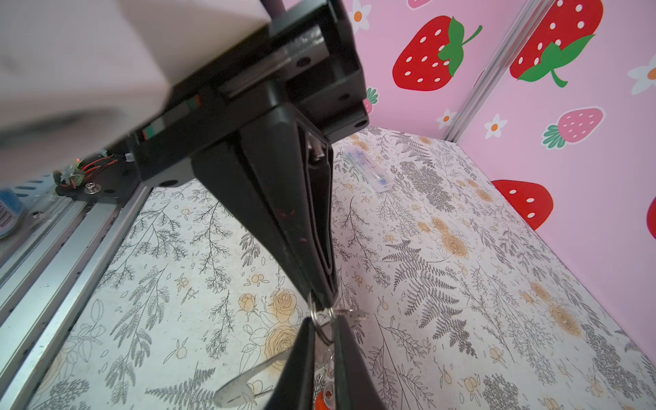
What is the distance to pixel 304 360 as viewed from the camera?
70mm

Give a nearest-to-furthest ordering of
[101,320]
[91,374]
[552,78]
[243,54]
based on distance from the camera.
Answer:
[243,54]
[91,374]
[101,320]
[552,78]

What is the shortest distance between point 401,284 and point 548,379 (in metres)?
0.19

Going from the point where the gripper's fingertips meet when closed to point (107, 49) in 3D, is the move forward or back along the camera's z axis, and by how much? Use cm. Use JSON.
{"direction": "back", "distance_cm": 6.1}

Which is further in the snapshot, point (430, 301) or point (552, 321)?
point (552, 321)

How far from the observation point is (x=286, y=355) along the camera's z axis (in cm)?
22.2

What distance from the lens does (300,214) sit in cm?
9.0

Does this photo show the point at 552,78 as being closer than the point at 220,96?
No

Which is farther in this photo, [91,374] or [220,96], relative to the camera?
[91,374]

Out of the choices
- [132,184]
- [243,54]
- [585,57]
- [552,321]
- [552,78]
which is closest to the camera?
[243,54]

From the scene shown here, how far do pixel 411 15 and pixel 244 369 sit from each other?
2.303 ft

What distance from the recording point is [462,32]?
576mm

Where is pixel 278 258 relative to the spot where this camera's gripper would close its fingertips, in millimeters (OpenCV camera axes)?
(-18, -27, 3)

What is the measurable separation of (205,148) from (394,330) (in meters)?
0.27

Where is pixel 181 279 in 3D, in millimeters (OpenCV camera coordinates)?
(-153, 80, 246)

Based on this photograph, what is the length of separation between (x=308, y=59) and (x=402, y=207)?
37.6 cm

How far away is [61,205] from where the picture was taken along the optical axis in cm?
26.3

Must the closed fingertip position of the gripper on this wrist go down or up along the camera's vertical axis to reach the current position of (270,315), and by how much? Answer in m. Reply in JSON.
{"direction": "down", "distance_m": 0.065}

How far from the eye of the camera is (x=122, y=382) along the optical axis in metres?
0.18

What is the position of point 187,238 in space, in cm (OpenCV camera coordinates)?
(-16.6, 4.4, 27.9)

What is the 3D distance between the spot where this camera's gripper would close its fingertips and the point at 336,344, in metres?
0.02

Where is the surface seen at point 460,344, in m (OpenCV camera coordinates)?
(0.163, 0.163, 0.274)

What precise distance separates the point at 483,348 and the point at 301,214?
323 millimetres

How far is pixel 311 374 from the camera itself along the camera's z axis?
76 mm

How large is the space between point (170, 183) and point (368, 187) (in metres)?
0.37

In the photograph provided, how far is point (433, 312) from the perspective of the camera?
29.5 cm

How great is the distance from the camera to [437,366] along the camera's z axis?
251 mm
